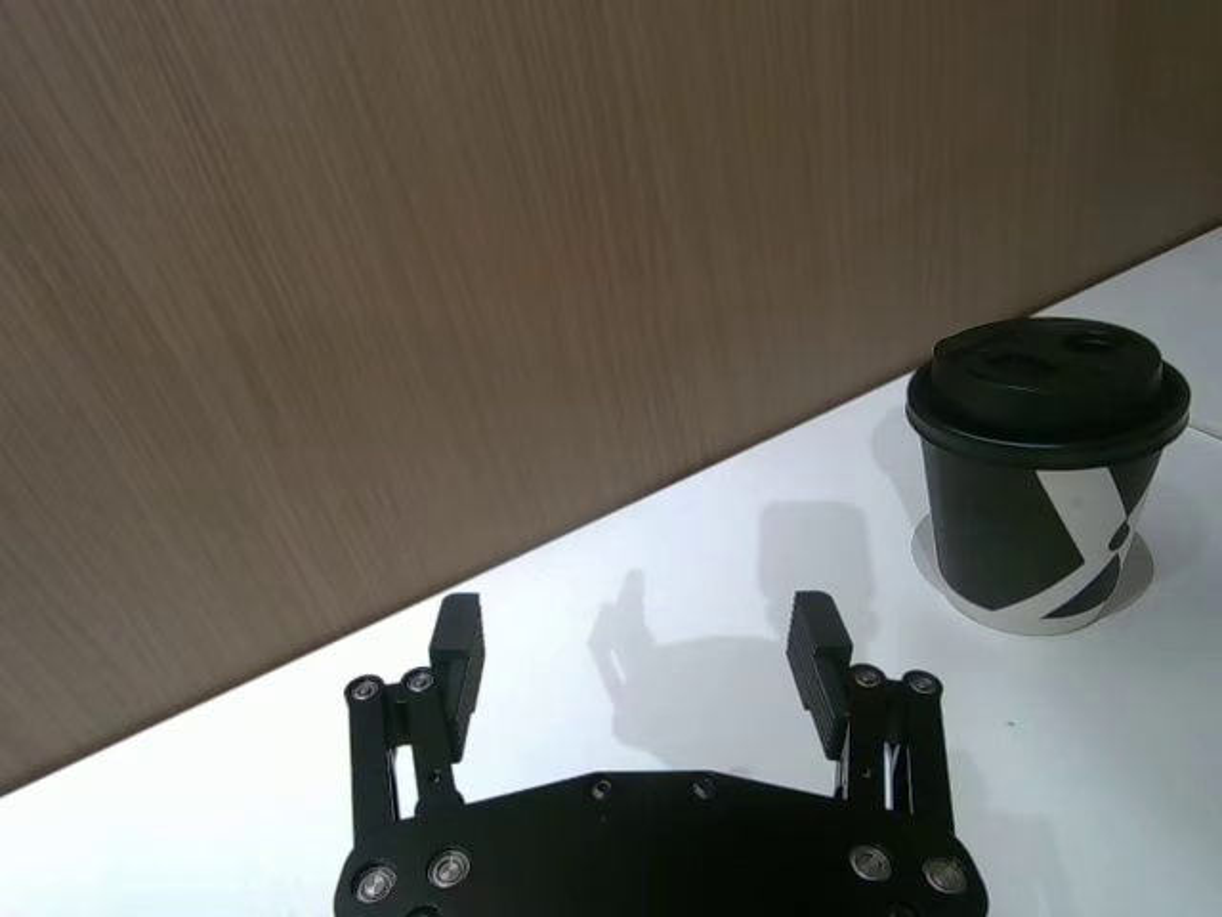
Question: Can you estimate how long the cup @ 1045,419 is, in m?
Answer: about 0.120 m

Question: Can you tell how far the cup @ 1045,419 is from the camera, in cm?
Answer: about 24.1 cm

